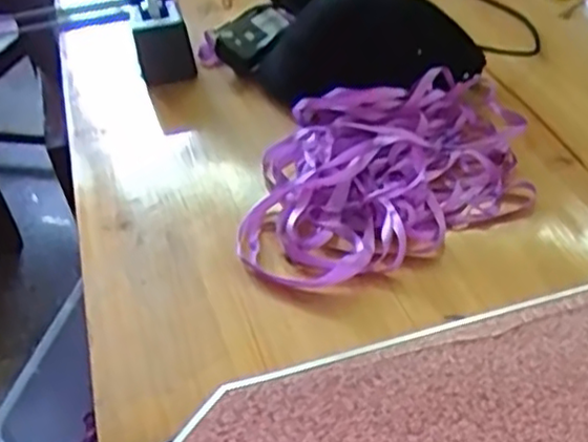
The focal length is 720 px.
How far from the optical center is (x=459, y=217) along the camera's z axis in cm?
60.8

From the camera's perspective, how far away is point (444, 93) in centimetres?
68.7

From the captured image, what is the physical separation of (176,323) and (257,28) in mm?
372

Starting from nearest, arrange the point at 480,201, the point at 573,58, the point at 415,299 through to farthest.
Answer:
the point at 415,299
the point at 480,201
the point at 573,58

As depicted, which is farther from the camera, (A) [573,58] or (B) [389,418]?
(A) [573,58]

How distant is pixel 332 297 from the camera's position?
565 mm

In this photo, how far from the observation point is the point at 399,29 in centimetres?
72.4

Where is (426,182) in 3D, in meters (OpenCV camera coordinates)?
(0.114, -0.034, 0.617)

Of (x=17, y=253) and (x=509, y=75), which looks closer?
(x=509, y=75)

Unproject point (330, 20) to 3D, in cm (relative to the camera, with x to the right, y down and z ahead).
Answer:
(3.9, -20.2, 76.0)

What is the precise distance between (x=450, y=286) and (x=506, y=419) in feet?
0.534

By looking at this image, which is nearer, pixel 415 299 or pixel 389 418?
pixel 389 418

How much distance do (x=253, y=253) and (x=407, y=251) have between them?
0.406ft

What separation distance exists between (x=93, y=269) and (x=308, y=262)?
17.4cm

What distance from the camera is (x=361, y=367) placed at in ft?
1.533

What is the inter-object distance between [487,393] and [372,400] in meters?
0.074

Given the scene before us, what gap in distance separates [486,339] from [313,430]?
0.431ft

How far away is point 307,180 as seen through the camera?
634 mm

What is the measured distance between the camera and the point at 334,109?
26.82 inches

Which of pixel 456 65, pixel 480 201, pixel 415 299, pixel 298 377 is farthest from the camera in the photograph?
pixel 456 65

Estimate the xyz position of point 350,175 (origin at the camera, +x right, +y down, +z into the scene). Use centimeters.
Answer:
(4.8, -3.8, 62.3)

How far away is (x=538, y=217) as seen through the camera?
604 mm

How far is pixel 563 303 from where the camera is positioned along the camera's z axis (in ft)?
1.597
